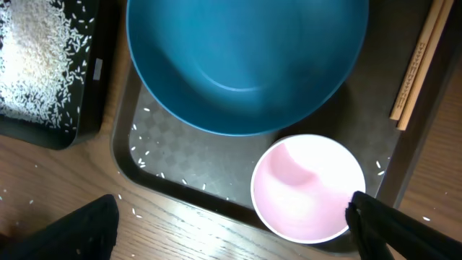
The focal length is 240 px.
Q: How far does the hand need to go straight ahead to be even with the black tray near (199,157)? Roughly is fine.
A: Approximately 15cm.
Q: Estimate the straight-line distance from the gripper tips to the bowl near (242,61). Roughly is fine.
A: Around 18cm to the bowl near (242,61).
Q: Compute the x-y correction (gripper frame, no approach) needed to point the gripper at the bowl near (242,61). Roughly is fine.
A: Go 1cm right and 3cm up.
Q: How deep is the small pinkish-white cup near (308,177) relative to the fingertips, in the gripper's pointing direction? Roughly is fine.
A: 12cm ahead.
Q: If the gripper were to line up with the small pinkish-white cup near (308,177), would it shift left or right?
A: Going by the photo, right.
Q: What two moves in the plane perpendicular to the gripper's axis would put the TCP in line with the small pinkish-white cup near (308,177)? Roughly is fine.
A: The gripper should go 8cm right and 7cm down.
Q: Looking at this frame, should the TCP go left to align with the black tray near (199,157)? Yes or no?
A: Yes
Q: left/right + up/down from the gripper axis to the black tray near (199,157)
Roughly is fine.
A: Move 3cm left and 7cm down.
